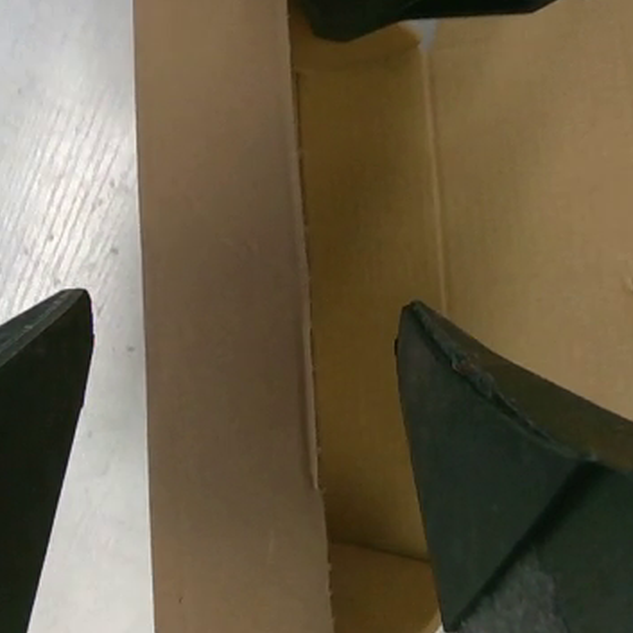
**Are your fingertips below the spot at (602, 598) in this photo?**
No.

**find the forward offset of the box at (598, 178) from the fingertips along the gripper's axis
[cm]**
The forward offset of the box at (598, 178) from the gripper's fingertips along the gripper's axis is 7.5 centimetres.

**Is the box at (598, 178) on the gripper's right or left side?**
Measured against the claw, the box at (598, 178) lies right.

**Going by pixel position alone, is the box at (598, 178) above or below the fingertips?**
In the picture, the box at (598, 178) is above the fingertips.

